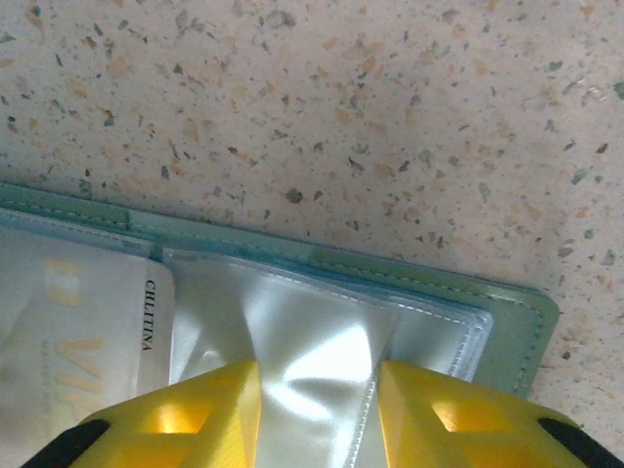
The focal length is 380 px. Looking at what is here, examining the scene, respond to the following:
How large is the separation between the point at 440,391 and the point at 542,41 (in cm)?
7.2

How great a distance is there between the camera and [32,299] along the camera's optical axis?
90 mm

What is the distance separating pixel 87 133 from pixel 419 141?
76mm

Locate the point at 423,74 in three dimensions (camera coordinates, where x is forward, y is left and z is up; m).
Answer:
(0.078, -0.023, 0.034)

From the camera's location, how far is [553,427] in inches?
2.37

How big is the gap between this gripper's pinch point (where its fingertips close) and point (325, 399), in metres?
0.007

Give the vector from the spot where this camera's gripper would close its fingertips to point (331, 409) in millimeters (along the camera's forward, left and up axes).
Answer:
(4, -3, -9)

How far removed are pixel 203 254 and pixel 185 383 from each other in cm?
2.9

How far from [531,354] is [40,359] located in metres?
0.122

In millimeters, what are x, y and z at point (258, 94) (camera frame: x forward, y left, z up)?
(82, 12, 31)

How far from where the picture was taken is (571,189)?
0.082 m

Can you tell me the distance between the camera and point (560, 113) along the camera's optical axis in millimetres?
78

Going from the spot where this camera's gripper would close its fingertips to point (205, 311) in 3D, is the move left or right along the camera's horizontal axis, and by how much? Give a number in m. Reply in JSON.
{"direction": "left", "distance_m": 0.027}

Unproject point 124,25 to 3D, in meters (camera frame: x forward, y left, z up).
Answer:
(0.081, 0.041, 0.046)

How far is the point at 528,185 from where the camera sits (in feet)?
0.271

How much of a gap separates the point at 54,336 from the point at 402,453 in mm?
84

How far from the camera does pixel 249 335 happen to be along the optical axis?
0.093 metres

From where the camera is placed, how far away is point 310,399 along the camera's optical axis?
9.7 centimetres

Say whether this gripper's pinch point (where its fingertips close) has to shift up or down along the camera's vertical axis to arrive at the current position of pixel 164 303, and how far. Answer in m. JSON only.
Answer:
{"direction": "up", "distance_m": 0.019}

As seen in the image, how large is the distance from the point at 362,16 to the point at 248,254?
0.188 ft

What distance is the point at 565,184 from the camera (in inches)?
3.23

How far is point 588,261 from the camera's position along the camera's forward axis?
8.6cm
